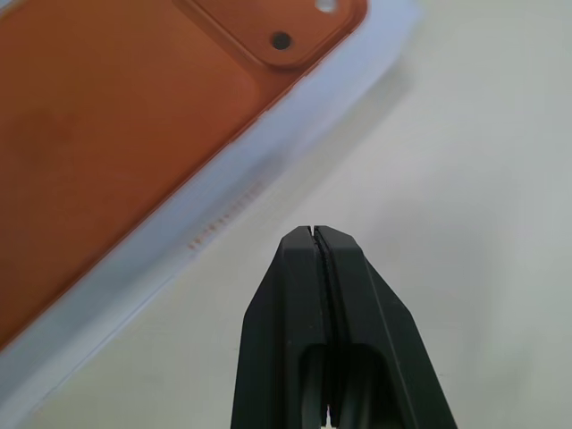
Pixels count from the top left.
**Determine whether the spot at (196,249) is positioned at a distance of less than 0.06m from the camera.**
No

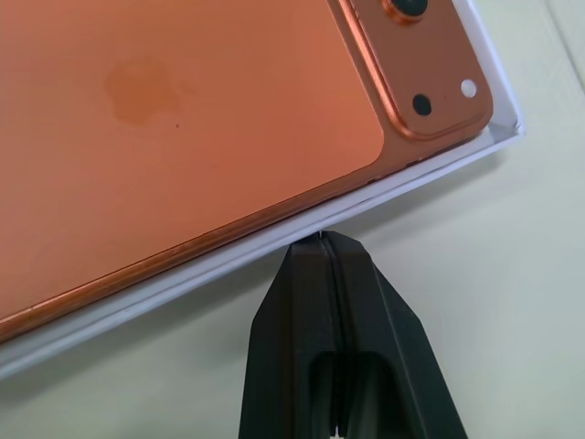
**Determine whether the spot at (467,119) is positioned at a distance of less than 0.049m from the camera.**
No

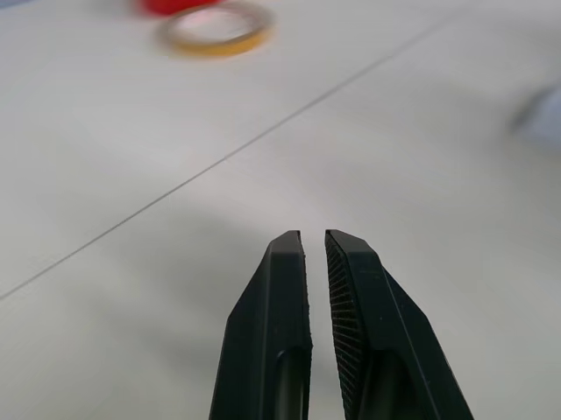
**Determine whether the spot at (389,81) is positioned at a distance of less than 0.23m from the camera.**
No

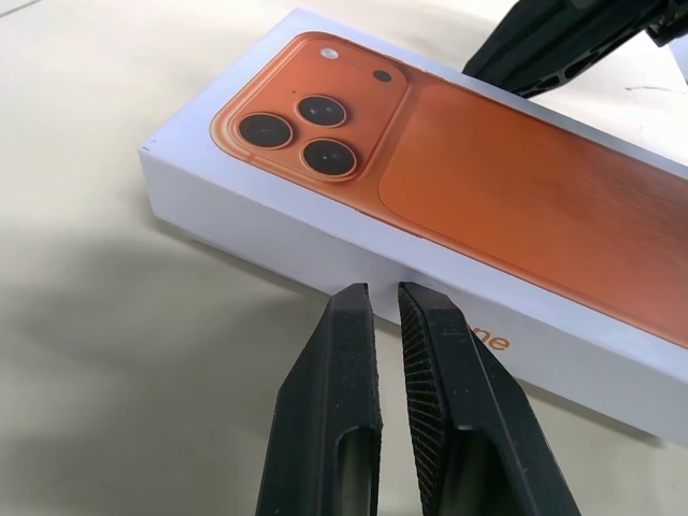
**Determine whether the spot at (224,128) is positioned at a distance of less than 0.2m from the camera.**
Yes

